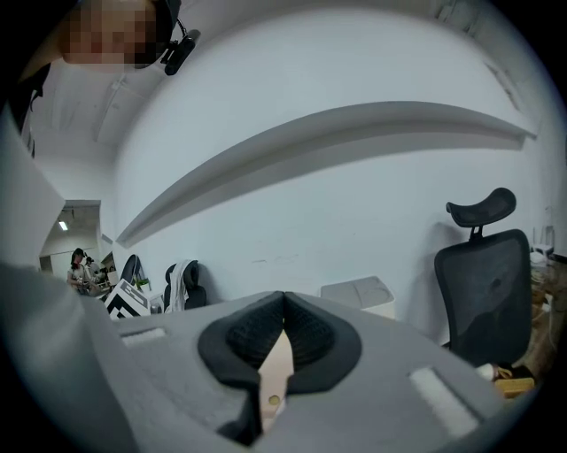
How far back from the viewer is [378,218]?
0.51 m

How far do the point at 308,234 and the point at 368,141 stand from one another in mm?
519

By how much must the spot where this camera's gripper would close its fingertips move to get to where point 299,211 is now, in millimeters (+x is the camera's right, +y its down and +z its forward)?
(74, -118, 489)

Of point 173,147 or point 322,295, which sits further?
point 173,147

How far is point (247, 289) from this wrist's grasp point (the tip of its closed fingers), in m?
0.69

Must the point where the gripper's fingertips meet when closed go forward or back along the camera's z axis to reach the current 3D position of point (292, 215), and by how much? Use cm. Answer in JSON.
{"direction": "forward", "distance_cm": 49.7}

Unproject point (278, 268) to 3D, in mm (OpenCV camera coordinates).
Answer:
(-27, 211, 637)

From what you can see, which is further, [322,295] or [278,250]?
[278,250]

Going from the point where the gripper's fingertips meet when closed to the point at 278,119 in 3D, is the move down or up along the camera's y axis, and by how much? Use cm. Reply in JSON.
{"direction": "up", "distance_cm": 44.7}

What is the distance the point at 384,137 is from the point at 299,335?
0.78 meters

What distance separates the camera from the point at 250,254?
0.67 m

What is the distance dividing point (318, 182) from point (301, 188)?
0.08 m

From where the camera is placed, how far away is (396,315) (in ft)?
1.62

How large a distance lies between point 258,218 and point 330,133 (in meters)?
0.53

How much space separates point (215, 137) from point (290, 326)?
0.70 m

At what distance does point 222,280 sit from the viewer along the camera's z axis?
0.74m

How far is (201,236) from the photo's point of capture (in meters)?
0.76

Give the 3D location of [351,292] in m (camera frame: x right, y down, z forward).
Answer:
(0.263, 0.263, 0.460)

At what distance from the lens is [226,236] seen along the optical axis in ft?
2.31

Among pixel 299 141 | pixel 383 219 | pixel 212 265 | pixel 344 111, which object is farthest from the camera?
pixel 212 265

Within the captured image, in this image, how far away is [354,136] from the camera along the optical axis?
50.8 cm

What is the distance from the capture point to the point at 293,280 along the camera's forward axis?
62.1 centimetres

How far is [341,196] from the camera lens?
0.55 metres

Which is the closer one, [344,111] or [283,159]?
[344,111]

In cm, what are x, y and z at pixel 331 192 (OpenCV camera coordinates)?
(20.8, -14.4, 55.5)

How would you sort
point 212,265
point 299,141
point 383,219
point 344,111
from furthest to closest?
1. point 212,265
2. point 299,141
3. point 383,219
4. point 344,111

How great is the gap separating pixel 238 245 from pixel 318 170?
0.54 meters
